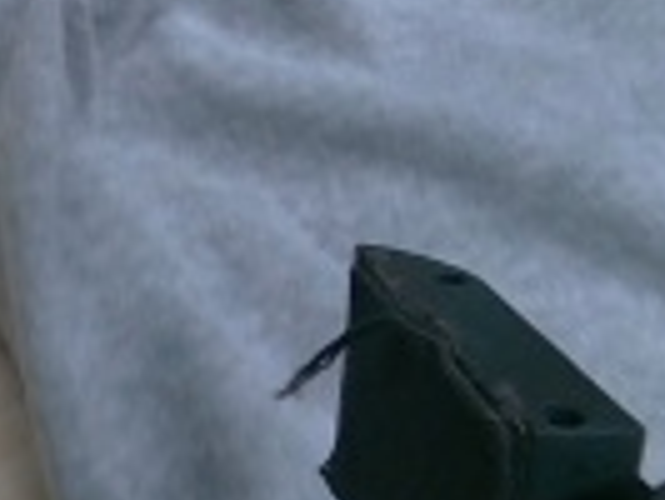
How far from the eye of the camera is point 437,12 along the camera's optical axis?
0.200 metres

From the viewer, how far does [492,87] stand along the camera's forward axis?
19.5 cm

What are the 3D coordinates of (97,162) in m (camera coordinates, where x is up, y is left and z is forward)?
(0.014, 0.036, 0.164)

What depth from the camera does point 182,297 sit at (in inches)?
6.13

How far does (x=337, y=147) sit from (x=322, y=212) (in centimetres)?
1.2

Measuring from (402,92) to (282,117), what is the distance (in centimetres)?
2.1

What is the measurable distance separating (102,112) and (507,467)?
0.108m

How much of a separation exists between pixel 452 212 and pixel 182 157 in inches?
1.80

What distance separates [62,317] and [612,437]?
88 mm

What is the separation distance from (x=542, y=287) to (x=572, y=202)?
0.58 inches

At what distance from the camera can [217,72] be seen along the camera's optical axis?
0.177 metres

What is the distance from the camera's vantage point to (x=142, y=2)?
0.175 metres

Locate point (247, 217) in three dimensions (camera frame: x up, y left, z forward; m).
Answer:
(0.005, 0.014, 0.172)

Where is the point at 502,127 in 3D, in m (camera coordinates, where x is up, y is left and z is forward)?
(0.020, -0.026, 0.191)

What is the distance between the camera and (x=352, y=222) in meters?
0.182

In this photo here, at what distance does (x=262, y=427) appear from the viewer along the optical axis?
0.140 metres

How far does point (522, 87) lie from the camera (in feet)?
0.648

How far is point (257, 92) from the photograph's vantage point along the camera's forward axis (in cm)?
17.9
